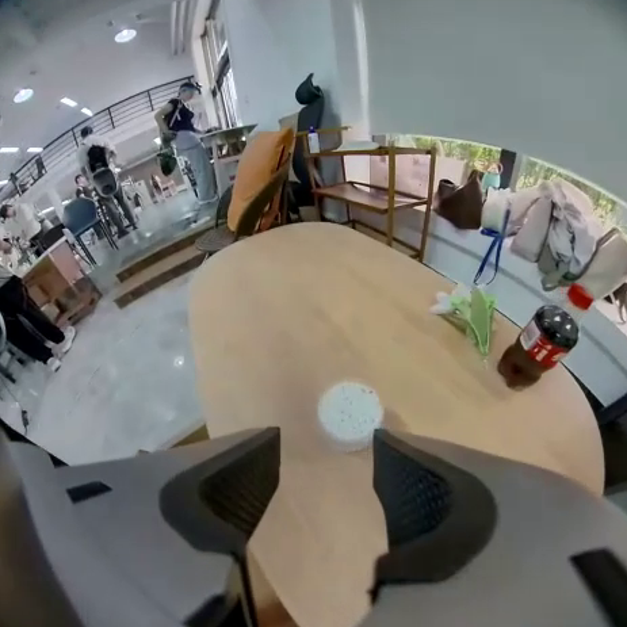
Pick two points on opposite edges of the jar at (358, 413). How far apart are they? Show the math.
Real span ≈ 5.7 cm
Opposite edges: (319, 423), (381, 408)
Apparent span = √((381 − 319)² + (423 − 408)²) = 64 px
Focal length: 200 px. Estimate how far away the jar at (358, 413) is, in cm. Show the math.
Depth = focal length × real span ÷ apparent span = 200 × 5.7 ÷ 64 = 17.8 cm
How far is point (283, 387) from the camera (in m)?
0.270
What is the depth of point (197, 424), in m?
0.291
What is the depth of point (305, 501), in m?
0.178
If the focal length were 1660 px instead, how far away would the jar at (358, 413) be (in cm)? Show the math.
Depth = focal length × real span ÷ apparent span = 1660 × 5.7 ÷ 64 = 147.8 cm
